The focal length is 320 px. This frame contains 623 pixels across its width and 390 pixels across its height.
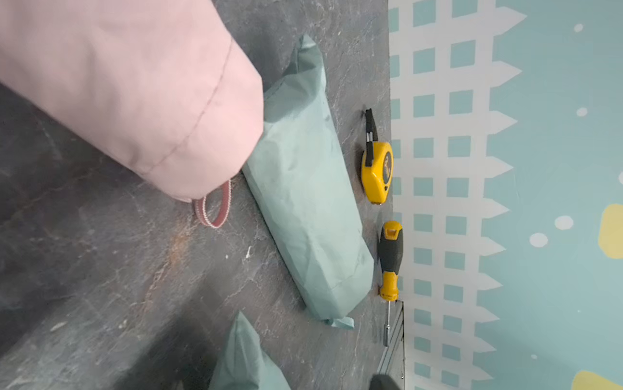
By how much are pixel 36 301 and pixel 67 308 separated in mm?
10

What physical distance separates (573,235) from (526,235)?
52mm

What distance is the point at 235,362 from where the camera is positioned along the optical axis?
0.493 ft

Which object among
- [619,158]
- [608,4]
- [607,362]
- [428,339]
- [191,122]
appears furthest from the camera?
[428,339]

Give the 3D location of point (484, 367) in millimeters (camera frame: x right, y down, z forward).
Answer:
(310, 294, 613)

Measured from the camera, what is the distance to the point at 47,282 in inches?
3.68

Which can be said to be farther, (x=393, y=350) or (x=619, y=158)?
(x=393, y=350)

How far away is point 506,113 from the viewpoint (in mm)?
494

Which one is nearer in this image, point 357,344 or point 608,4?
point 357,344

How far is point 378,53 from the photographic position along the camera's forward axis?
43.5cm

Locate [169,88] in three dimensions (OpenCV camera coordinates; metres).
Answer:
(-0.041, -0.029, 0.091)

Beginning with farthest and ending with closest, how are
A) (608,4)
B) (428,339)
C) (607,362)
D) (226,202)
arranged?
(428,339) → (607,362) → (608,4) → (226,202)

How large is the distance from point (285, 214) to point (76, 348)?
11.5 cm

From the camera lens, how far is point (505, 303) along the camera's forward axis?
22.26 inches

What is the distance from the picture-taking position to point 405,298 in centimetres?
64.4

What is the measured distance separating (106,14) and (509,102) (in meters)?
0.53

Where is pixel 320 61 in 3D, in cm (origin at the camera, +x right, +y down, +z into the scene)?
(0.4, -7.0, 19.0)

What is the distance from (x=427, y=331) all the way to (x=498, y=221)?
24.2 cm

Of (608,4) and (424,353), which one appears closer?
(608,4)

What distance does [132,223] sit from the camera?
0.12 m

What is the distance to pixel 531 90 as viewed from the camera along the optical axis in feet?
1.56

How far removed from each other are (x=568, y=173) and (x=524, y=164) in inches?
1.98

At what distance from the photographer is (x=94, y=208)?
10.8 cm
